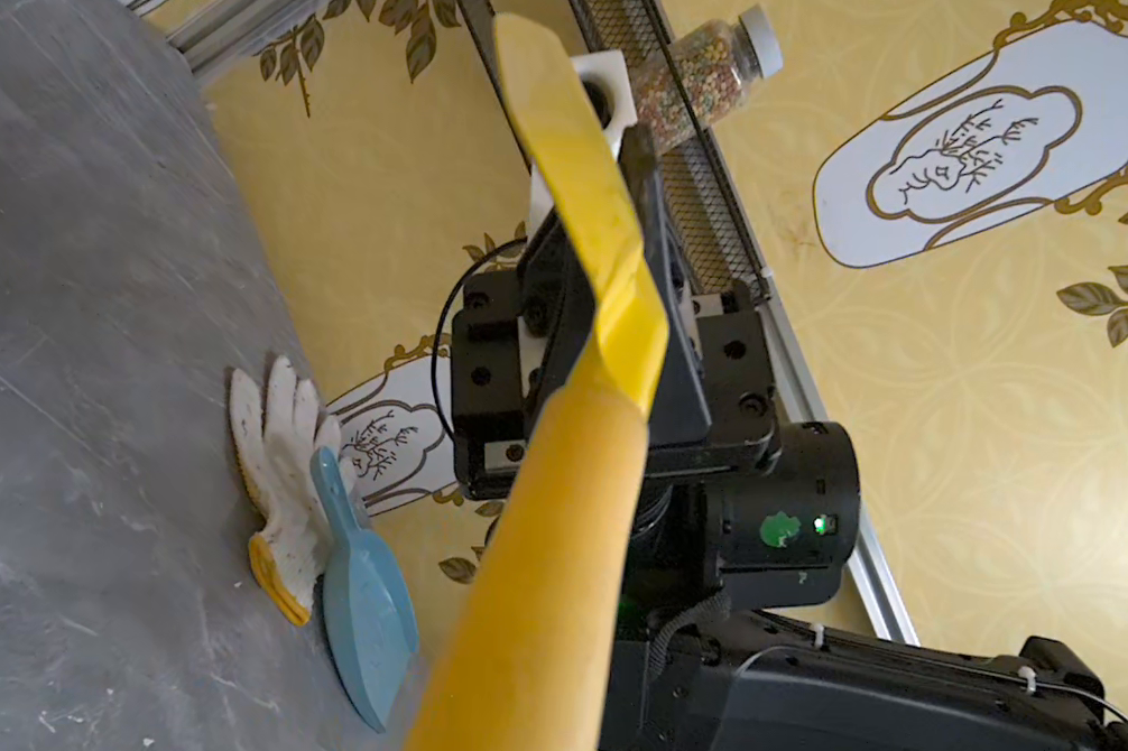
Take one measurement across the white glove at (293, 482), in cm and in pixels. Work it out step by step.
Actual size: about 20.9 cm
Opposite edges: (276, 359), (312, 610)
Apparent size = sqrt((312 - 276)^2 + (610 - 359)^2) = 254 px
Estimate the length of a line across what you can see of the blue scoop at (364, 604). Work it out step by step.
Actual size: about 20.3 cm
Opposite edges: (320, 449), (393, 705)
Apparent size = sqrt((393 - 320)^2 + (705 - 449)^2) = 266 px
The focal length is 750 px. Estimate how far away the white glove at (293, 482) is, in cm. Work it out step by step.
Distance from the camera = focal length * actual size / apparent size = 750 * 20.9 / 254 = 61.7 cm
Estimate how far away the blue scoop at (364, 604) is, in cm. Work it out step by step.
Distance from the camera = focal length * actual size / apparent size = 750 * 20.3 / 266 = 57.2 cm
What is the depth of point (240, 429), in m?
0.549
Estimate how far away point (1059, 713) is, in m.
0.319
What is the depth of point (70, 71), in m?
0.538
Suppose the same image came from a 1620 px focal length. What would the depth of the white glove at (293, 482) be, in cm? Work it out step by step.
Distance from the camera = focal length * actual size / apparent size = 1620 * 20.9 / 254 = 133.3 cm
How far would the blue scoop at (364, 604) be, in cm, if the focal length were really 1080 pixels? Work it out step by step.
Distance from the camera = focal length * actual size / apparent size = 1080 * 20.3 / 266 = 82.4 cm
